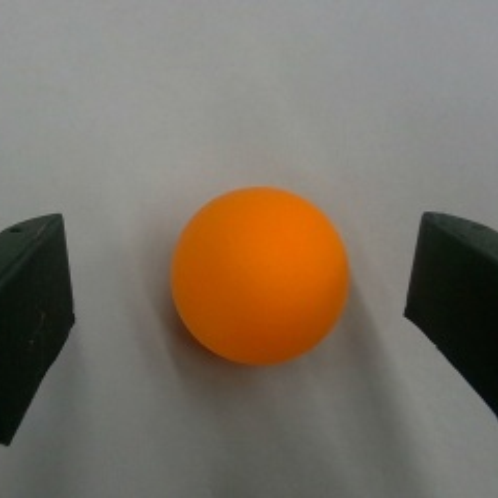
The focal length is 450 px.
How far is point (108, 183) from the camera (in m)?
0.13
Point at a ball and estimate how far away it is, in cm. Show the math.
Location: (260, 274)
Opposite edges: (171, 277), (349, 277)
Apparent size = 349 - 171 = 178 px
True size ≈ 3.9 cm
Depth = focal length × true size / apparent size = 450 × 3.9 / 178 = 9.9 cm
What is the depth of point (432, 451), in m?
0.12
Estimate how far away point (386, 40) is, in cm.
14.4
